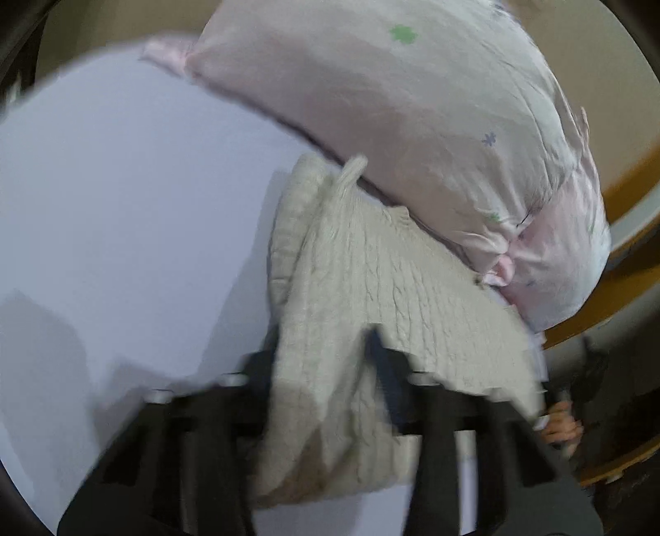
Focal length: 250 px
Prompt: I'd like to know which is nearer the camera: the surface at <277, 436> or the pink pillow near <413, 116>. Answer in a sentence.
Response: Of the two, the surface at <277, 436> and the pink pillow near <413, 116>, the one nearest the camera is the surface at <277, 436>.

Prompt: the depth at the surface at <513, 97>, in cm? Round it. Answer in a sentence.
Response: Seen from the camera, the surface at <513, 97> lies at a depth of 18 cm.

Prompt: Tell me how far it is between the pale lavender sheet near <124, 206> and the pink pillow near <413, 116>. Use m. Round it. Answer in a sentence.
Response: Between the pale lavender sheet near <124, 206> and the pink pillow near <413, 116>, the distance is 0.22 m.

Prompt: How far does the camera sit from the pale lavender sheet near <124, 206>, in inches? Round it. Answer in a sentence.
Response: In this image, the depth of the pale lavender sheet near <124, 206> is roughly 4 in.

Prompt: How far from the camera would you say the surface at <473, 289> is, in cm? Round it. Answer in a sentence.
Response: The surface at <473, 289> is at a depth of 30 cm.

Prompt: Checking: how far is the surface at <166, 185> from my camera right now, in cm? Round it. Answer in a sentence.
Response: From where the picture was taken, the surface at <166, 185> is about 11 cm away.

